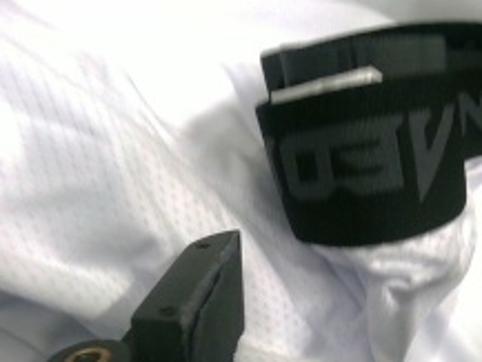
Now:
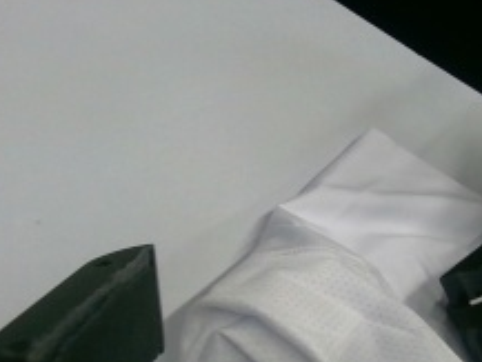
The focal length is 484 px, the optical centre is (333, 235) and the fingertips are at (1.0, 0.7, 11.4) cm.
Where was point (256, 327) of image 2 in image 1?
out of view
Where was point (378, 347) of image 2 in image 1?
[25, 155]
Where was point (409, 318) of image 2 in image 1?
[94, 113]
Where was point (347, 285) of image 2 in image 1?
out of view
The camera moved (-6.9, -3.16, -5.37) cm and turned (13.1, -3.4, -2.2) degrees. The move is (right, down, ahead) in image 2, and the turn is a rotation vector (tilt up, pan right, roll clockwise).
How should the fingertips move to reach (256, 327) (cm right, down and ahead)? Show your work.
Match in image 1: out of view, so can't triangulate
Estimated depth ~ 14.3 cm
Right of the camera = (x - centre x) * depth / focal length = (256 - 333) * 14.3 / 484 = -2.3 cm
Down from the camera = (y - centre y) * depth / focal length = (327 - 235) * 14.3 / 484 = 2.7 cm
Offset = (right, down, depth) - fingertips = (-2.3, 2.7, 14.3) - (1.0, 0.7, 11.4) = (-3.3, 2.0, 2.9) cm
Is that point where the fingertips would close? no
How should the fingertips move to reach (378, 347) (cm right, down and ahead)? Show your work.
Match in image 1: (25, 155)
Lens distortion: small
Corrected for the turn = (25, 155) rotated by (-13.1, 3.4, 2.2) degrees = (69, 257)
Shift in x = 69 - 378 = -309 px
Pixels from centre = 69 - 333 = -264 px
Depth = (focal length * move right - pixels from centre * move ahead) / shift = (484 * (-6.9) - (-264) * (-5.37)) / (-309) = (-3339.6 - 1417.68) / (-309) = -4757.28 / (-309) = 15.4 cm
Right of the camera = (x - centre x) * depth / focal length = (378 - 333) * 15.4 / 484 = 1.4 cm
Down from the camera = (y - centre y) * depth / focal length = (347 - 235) * 15.4 / 484 = 3.6 cm
Offset = (right, down, depth) - fingertips = (1.4, 3.6, 15.4) - (1.0, 0.7, 11.4) = (0.4, 2.9, 4.0) cm
Is that point where the fingertips would close? no
